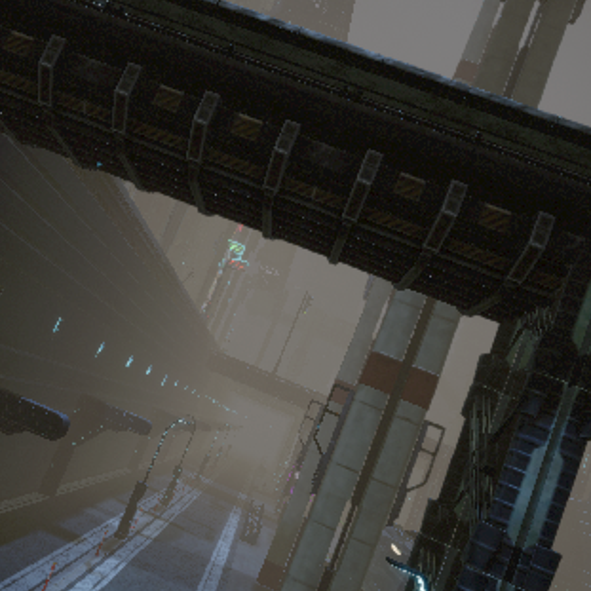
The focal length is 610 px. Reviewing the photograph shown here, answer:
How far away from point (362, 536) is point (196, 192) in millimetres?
12123

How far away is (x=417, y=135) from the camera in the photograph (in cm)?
939

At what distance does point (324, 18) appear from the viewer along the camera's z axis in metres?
54.6

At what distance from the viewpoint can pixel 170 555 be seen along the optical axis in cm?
2575

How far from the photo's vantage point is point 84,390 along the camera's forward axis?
28625mm

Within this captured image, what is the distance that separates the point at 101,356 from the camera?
96.1ft

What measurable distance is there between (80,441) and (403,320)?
54.9 feet

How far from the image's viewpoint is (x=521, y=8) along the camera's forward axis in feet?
72.1

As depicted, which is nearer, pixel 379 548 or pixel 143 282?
pixel 379 548

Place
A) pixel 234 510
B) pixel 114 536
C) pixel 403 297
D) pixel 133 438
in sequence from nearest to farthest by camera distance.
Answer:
pixel 403 297
pixel 114 536
pixel 133 438
pixel 234 510

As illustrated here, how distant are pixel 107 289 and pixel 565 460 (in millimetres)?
21225

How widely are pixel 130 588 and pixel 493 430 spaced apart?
14.3 metres

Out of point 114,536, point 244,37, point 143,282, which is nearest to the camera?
point 244,37

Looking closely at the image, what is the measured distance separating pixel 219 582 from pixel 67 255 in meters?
15.0

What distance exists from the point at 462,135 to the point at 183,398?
5319 centimetres

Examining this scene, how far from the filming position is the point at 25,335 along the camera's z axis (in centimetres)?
2029

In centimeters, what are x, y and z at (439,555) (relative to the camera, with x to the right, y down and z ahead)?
(259, 477, 1111)

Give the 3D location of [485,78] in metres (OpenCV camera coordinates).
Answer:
(6.21, -7.14, 21.30)

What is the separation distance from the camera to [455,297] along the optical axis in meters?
11.1

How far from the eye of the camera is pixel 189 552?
27.8 m

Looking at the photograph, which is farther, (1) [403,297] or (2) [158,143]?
(1) [403,297]

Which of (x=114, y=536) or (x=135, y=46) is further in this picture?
(x=114, y=536)

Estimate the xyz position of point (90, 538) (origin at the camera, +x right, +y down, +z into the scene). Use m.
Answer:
(-8.27, 9.77, 23.24)
